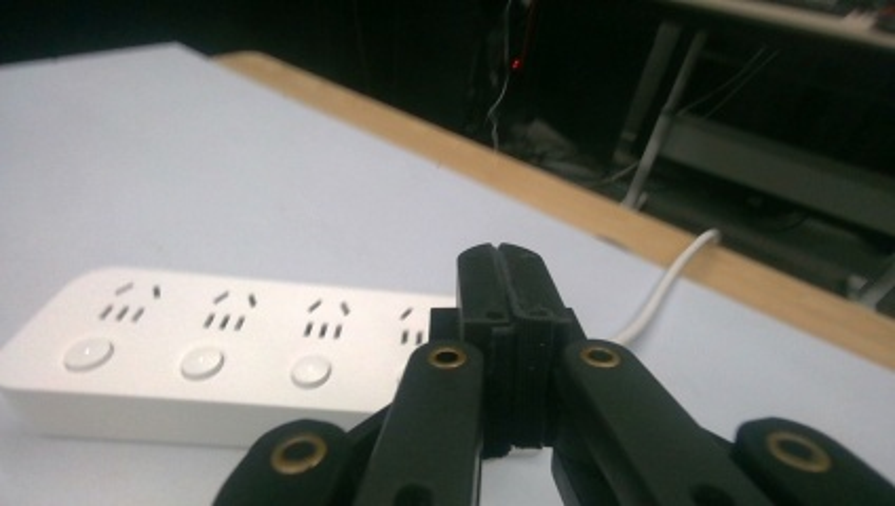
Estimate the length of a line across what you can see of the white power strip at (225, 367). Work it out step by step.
Real size ≈ 7.4 cm
Opposite edges: (220, 443), (231, 279)
Size in the image = √((231 - 220)² + (443 - 279)²) = 164 px
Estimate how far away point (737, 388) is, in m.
0.249
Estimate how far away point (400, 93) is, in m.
1.740
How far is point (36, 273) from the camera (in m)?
0.246
